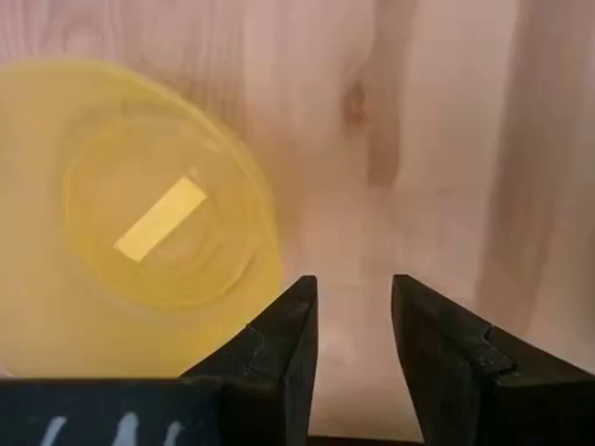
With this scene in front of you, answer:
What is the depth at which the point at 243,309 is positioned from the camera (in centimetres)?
17.1

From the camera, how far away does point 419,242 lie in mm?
154

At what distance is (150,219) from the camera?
0.539ft

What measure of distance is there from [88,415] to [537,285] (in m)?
0.164

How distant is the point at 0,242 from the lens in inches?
6.92

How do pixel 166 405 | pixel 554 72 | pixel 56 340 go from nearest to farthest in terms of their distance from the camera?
pixel 166 405
pixel 554 72
pixel 56 340

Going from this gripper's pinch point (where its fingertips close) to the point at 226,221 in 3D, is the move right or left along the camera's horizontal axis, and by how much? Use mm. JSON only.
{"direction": "left", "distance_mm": 45}

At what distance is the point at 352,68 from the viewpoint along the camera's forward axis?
13.8 cm

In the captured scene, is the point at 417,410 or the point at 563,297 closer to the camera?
the point at 417,410

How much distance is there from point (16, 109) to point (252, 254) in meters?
0.104

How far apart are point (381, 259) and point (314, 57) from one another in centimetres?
7.9

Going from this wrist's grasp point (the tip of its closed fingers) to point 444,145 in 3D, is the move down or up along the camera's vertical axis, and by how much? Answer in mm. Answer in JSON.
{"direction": "up", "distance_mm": 48}

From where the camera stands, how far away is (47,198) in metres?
0.167

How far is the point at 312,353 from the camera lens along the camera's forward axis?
0.285 ft

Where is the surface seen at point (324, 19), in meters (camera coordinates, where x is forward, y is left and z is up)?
(0.135, -0.009, 0.069)

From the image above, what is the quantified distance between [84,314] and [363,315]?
12.3 centimetres

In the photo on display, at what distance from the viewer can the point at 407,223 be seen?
0.499 feet

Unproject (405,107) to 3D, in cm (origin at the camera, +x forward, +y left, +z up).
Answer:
(14.0, -3.8, 4.1)

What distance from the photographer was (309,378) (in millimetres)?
84

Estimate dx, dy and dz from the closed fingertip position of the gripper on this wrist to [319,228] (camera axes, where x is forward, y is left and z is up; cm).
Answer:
(4.8, 0.8, 1.8)

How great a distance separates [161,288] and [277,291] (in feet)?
0.162

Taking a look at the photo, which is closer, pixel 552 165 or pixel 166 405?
pixel 166 405

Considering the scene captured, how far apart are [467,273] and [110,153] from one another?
5.77 inches

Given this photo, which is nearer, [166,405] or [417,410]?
[166,405]

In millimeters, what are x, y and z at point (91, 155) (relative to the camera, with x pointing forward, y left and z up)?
(159, 79, 26)

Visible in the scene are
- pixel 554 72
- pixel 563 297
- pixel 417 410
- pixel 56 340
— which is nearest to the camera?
pixel 417 410

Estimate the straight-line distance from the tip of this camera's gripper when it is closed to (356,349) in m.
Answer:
0.072
